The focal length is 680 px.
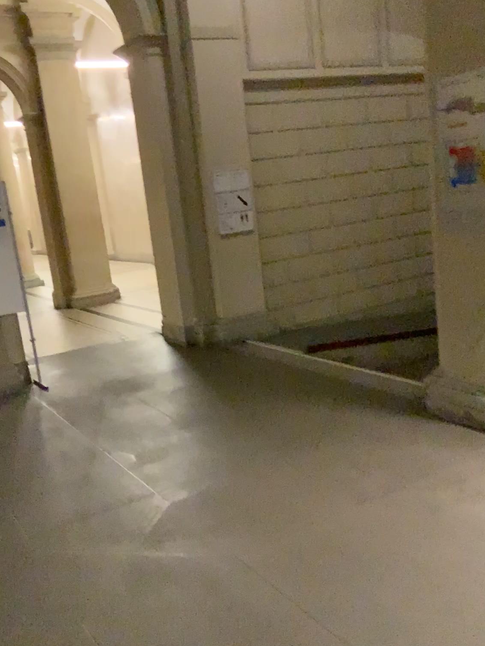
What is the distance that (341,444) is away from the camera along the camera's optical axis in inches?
167

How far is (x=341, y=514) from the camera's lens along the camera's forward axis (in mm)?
3341

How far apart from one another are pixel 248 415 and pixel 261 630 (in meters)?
2.44

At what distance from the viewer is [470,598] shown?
260 centimetres

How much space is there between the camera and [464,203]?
4107 mm

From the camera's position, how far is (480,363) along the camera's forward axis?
4247 mm

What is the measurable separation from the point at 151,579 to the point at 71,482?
1.30 m

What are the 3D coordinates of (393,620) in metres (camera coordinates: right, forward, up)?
(0.55, 2.50, -1.09)

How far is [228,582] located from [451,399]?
2218mm

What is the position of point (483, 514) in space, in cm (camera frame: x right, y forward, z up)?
(112, 321, -90)

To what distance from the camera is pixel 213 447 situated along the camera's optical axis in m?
4.40

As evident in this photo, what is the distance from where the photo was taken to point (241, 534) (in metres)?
3.26

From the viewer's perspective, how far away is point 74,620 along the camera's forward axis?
2697 mm

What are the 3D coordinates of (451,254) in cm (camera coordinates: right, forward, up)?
(130, 430, 43)

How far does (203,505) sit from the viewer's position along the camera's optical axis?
361 cm
